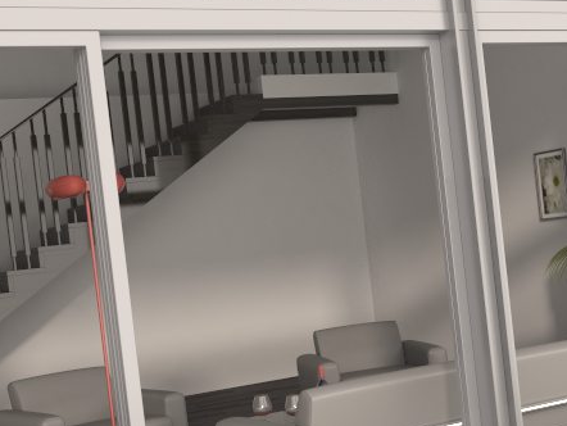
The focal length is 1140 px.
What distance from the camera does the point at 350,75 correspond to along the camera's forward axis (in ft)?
37.2

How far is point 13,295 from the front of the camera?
32.1ft

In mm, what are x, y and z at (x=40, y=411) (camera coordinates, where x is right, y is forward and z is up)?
(-1509, 7262, -1242)

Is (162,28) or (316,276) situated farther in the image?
(316,276)

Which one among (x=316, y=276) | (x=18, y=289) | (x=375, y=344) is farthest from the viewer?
(x=316, y=276)

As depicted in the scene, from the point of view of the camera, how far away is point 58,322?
10940 mm

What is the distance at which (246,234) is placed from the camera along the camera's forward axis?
11820 millimetres

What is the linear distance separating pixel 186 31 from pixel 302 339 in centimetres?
783

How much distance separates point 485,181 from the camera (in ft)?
16.3

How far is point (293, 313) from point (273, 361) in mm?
539

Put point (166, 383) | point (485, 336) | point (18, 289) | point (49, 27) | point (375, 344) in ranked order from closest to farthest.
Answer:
point (49, 27) < point (485, 336) < point (375, 344) < point (18, 289) < point (166, 383)

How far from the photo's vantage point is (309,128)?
40.1ft

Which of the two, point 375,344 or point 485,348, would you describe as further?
point 375,344

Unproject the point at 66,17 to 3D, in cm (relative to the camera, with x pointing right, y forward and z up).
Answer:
(-77, 423, 70)

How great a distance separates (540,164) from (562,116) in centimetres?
50

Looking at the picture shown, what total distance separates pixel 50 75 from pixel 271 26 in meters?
7.93

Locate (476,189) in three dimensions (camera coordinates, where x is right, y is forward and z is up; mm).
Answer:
(847, 4947, 105)

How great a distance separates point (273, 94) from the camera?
36.0 feet

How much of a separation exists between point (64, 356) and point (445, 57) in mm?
6872

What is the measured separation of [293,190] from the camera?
12.1m

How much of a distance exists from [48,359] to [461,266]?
264 inches

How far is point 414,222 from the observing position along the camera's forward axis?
11.5 meters
